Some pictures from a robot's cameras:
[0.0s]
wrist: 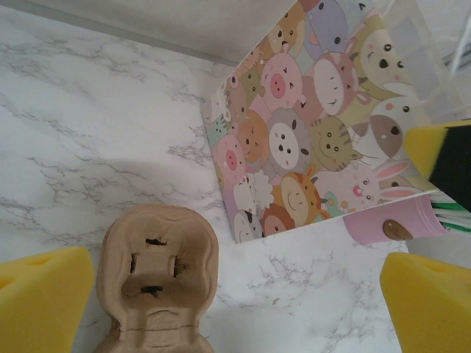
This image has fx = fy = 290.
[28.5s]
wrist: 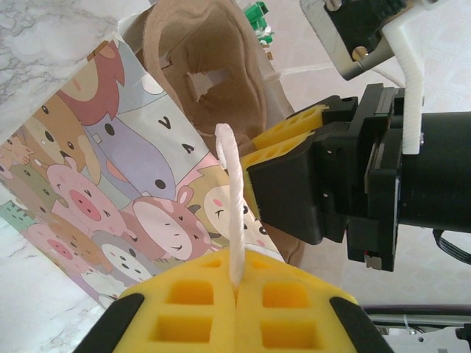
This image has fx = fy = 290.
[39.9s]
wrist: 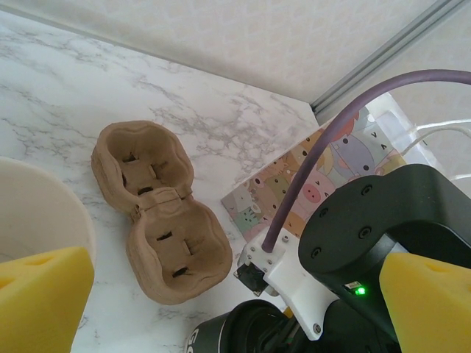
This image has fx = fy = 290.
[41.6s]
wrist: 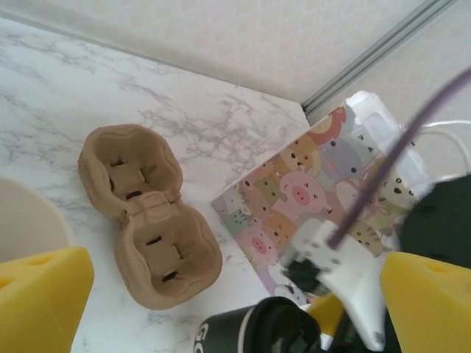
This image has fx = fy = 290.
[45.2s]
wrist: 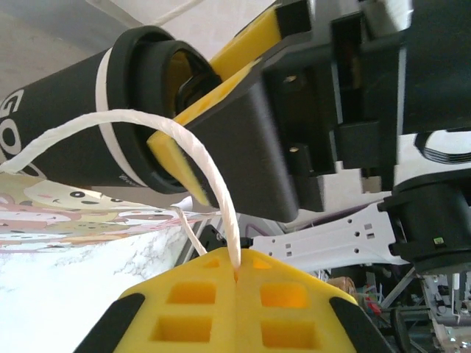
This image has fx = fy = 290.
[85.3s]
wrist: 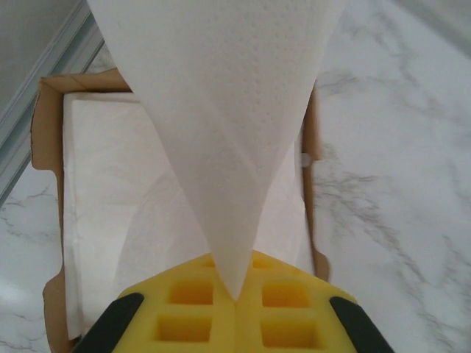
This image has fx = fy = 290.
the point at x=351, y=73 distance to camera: 0.29 m.
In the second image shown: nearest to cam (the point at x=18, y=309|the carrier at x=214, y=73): The carrier at x=214, y=73.
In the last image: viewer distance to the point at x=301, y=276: 0.07 m.
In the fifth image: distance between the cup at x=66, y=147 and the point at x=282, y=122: 0.11 m.
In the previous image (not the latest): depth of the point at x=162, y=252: 0.47 m.
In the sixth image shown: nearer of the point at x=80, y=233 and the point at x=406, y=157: The point at x=80, y=233.
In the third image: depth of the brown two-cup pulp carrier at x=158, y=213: 0.32 m.
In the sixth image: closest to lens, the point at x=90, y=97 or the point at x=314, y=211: The point at x=90, y=97.
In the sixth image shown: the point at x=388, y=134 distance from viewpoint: 0.30 m.
